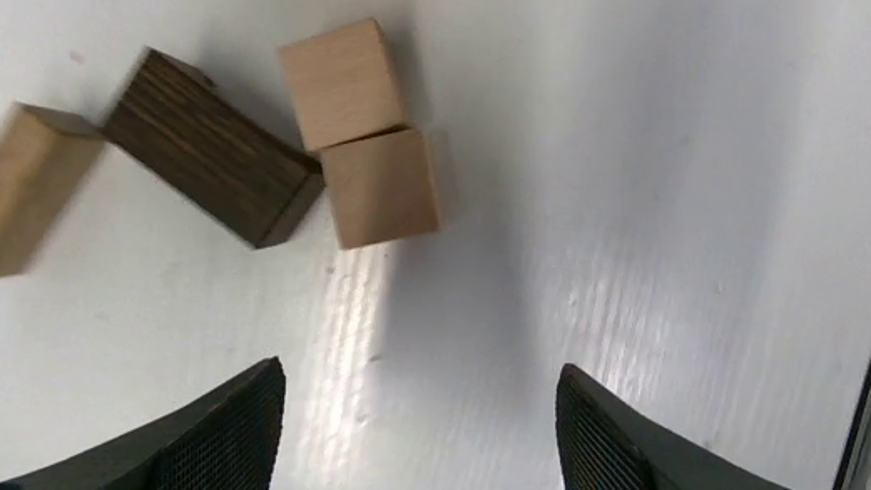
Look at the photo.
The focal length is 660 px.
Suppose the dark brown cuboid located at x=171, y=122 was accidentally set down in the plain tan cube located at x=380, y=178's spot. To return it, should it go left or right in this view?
left
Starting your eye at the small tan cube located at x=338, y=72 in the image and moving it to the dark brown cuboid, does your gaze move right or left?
left
